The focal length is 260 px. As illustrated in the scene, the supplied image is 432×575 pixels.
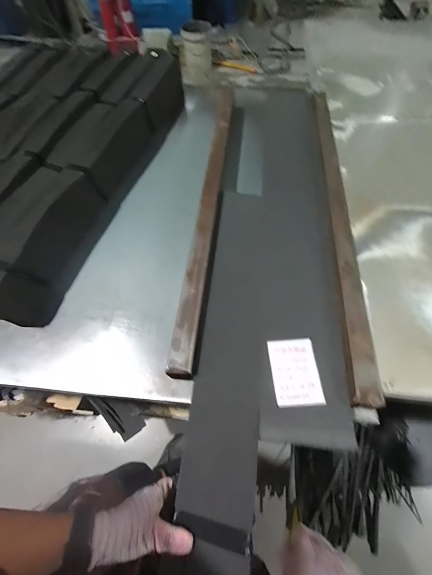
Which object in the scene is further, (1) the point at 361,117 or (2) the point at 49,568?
(1) the point at 361,117

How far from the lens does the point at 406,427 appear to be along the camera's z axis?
1.08 metres

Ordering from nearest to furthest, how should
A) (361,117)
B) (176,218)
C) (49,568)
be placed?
(49,568) < (176,218) < (361,117)

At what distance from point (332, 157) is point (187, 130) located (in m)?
0.45

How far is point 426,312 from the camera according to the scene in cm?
53.2

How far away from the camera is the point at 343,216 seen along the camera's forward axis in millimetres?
551

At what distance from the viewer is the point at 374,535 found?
0.97 m

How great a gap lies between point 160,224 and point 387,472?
4.223 feet

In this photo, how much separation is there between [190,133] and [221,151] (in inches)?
9.37

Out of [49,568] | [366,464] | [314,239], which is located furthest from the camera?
[366,464]

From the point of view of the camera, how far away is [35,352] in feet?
1.65

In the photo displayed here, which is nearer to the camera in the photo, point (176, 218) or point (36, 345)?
point (36, 345)

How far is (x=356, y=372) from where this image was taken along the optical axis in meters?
0.41

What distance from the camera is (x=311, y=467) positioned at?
0.97m

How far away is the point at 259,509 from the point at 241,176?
1250 millimetres

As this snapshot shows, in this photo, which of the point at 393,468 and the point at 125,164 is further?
the point at 393,468

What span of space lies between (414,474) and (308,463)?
418mm

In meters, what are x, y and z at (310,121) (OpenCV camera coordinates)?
(0.261, -0.459, 0.708)

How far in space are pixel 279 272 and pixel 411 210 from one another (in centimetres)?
39.7

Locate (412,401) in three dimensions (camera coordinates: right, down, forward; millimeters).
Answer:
(344, 199, 448)

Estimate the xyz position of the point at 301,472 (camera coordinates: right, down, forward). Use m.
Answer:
(0.321, 0.696, 0.962)

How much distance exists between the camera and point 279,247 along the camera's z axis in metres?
0.59

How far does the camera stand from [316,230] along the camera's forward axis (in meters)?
0.57
